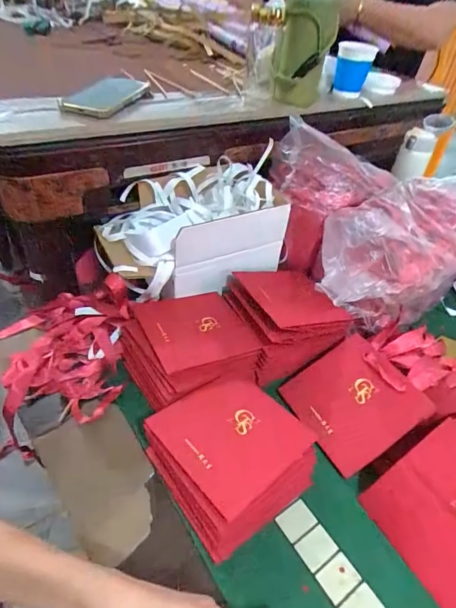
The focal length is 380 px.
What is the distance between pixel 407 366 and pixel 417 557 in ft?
0.70

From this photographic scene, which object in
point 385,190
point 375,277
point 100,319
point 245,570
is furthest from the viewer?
point 385,190

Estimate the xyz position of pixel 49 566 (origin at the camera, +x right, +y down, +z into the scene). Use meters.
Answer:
(-0.139, 0.204, 0.296)

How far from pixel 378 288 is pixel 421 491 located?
0.23m

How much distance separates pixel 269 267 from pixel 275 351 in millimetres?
163

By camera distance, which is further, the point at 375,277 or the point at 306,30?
the point at 306,30

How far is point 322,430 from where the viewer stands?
44.7 cm

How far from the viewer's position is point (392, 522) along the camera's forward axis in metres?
0.41

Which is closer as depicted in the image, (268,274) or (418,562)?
(418,562)

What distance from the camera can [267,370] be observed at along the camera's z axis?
0.54 m

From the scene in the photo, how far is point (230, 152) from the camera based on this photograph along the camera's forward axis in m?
0.63

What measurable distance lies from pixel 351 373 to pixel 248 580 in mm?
264

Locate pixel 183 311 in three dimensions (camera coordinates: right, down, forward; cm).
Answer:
(-6.5, 1.1, 55.4)

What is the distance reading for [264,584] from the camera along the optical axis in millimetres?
367

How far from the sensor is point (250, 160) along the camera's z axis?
63.6 cm

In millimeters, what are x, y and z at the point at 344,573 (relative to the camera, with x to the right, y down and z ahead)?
(116, 269, 379)

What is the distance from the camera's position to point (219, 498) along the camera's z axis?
1.220 ft

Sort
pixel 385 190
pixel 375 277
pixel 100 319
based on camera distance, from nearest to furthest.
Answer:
pixel 375 277 → pixel 100 319 → pixel 385 190

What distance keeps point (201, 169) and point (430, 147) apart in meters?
0.47

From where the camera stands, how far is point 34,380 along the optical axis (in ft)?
1.69

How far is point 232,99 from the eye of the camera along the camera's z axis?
25.93 inches

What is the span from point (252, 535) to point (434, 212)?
507 mm
